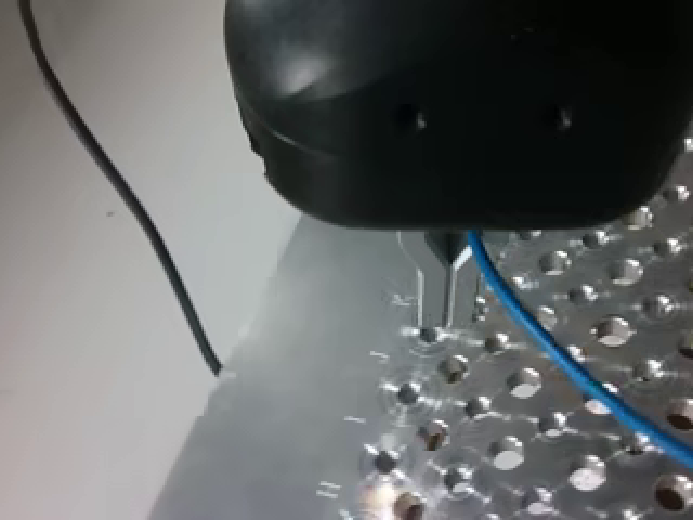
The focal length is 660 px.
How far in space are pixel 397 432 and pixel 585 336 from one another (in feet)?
0.192

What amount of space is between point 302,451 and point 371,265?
6.4 cm

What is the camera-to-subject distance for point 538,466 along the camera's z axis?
0.531 feet

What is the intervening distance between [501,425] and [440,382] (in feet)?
0.070

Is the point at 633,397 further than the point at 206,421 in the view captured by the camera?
No

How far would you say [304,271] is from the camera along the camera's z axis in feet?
0.731

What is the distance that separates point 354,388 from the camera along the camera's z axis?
0.191 metres

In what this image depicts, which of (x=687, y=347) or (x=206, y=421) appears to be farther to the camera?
(x=206, y=421)

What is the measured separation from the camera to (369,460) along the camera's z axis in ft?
0.581

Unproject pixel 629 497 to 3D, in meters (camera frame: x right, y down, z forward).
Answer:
(0.067, 0.057, 0.151)

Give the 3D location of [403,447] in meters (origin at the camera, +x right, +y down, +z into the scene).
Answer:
(0.016, 0.051, 0.176)

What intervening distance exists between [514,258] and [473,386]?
0.044 m

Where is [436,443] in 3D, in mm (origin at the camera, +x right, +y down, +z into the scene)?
(24, 49, 174)

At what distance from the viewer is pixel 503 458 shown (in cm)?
16.6

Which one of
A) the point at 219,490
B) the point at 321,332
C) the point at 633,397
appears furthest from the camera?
the point at 321,332

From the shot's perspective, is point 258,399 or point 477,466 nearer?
point 477,466

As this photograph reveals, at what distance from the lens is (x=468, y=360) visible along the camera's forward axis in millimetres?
185

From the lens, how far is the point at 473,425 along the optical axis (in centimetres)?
17.4

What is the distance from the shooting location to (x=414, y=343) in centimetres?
19.4

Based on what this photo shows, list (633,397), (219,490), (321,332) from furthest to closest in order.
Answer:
(321,332)
(219,490)
(633,397)

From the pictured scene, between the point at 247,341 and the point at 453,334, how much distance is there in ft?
0.218

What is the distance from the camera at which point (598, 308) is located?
0.597 ft

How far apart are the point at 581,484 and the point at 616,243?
7.4cm
